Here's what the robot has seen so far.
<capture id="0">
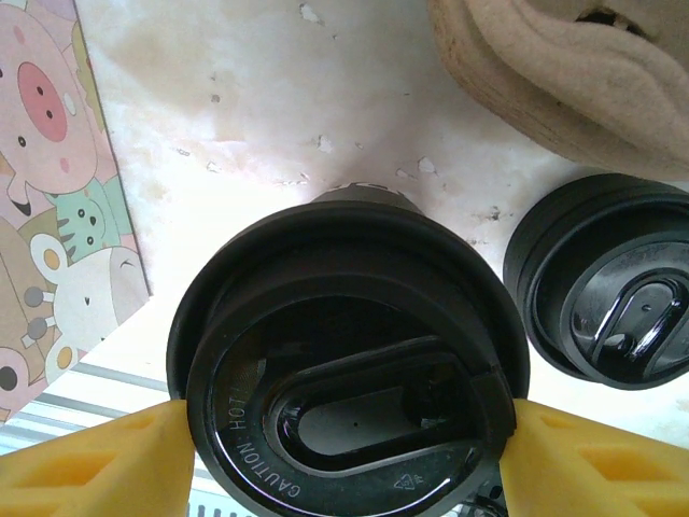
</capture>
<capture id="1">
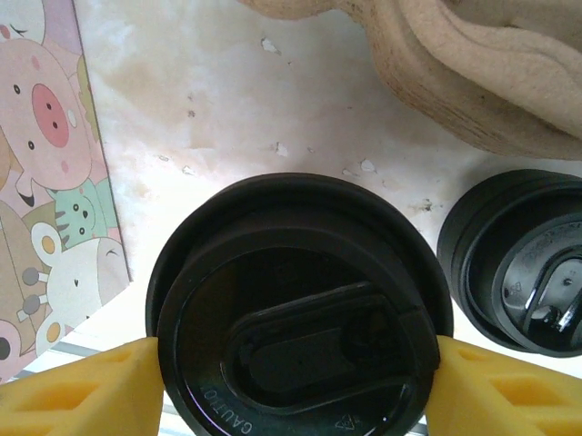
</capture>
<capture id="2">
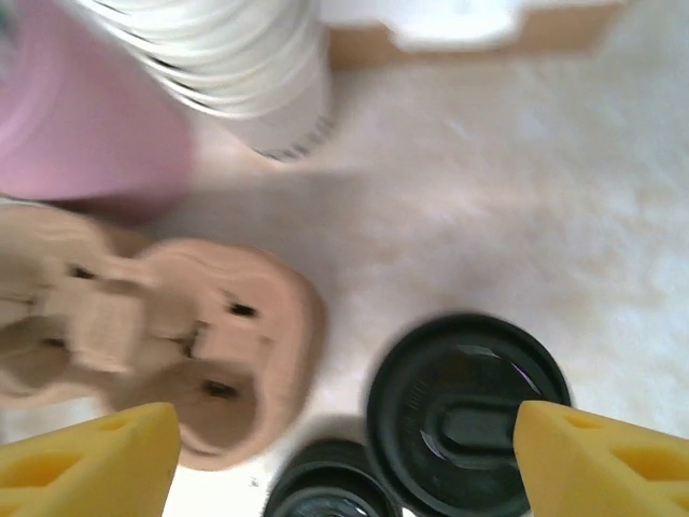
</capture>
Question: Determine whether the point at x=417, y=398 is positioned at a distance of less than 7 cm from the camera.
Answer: No

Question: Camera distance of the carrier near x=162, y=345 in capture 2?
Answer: 24.2 cm

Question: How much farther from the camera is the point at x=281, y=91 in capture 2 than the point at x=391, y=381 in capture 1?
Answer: 11.3 cm

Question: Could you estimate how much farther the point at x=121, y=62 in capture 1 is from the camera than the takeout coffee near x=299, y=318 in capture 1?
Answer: 10.5 cm

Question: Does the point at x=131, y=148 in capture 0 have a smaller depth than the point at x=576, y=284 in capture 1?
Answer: No

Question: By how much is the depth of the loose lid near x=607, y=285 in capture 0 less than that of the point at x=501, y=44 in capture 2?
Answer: 12.3 cm

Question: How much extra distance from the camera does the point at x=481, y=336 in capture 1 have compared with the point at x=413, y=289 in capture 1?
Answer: 12.3 cm

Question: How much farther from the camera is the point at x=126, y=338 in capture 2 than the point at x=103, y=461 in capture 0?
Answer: 15.5 cm

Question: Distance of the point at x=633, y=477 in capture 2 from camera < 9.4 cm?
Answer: Yes

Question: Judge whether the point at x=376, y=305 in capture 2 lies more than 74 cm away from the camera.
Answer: No

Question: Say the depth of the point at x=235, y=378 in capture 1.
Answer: 9.3 cm

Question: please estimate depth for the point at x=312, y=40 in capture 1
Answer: 18.4 cm

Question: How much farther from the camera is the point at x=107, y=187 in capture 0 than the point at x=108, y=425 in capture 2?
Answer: 11.9 cm

